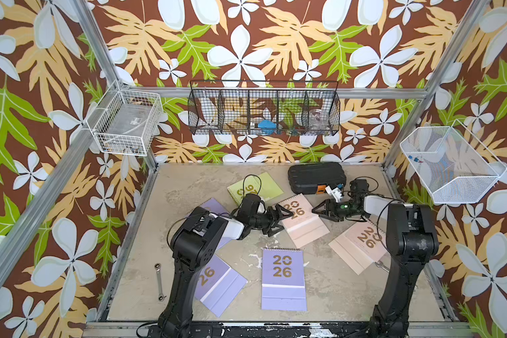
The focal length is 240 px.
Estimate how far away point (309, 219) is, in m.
1.007
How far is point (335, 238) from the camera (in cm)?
97.4
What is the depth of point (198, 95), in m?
0.940
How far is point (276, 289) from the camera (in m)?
0.847
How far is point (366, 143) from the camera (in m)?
1.163
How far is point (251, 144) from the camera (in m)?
1.188
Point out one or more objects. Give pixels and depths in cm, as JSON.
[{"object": "small silver wrench", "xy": [157, 266], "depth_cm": 90.2}]
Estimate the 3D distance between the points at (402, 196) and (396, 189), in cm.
6.0
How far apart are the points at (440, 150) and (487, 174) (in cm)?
22.3
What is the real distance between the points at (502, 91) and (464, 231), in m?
0.424
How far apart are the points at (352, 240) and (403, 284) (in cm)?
36.0
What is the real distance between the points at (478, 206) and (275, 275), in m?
0.671
